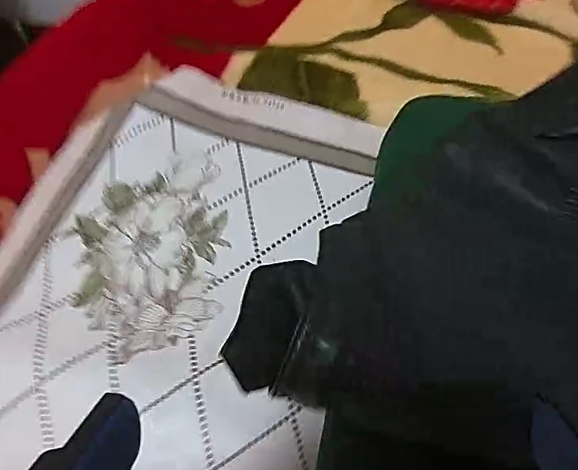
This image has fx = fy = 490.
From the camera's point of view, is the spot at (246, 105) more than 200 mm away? yes
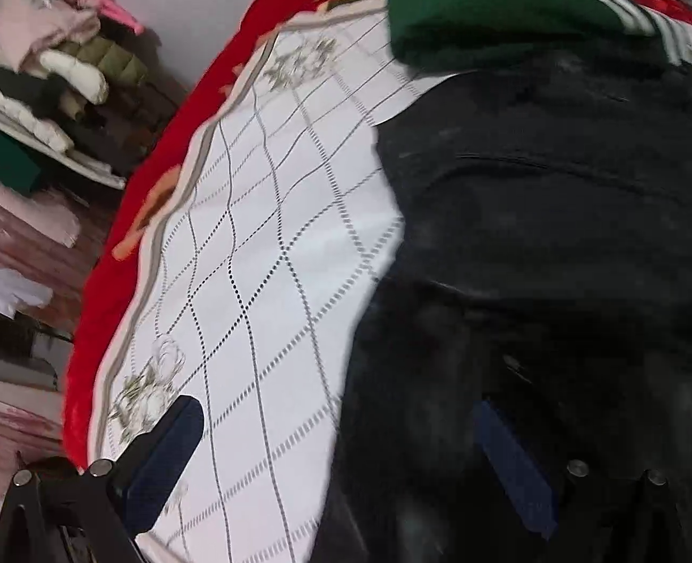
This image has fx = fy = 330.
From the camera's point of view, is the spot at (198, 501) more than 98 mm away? yes
